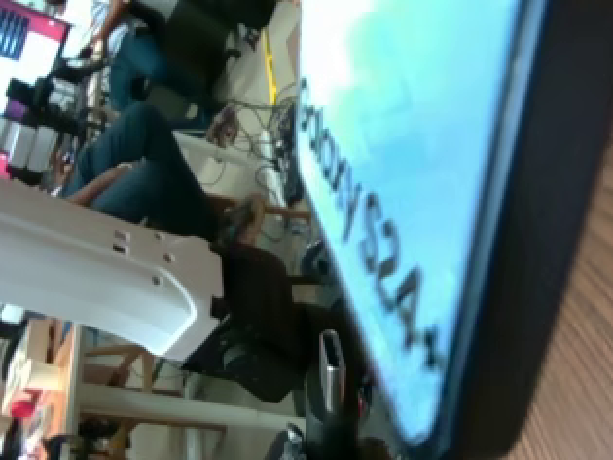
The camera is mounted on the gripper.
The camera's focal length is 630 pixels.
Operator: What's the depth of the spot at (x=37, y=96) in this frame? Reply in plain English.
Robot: Estimated at 2.48m.
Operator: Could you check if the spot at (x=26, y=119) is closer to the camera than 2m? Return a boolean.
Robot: false
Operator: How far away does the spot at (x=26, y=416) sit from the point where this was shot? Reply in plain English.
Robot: About 1.68m.
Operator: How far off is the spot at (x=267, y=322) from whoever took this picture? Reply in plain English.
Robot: Somewhere near 0.40m.
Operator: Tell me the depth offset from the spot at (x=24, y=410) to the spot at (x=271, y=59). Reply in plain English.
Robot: 1.71m farther.
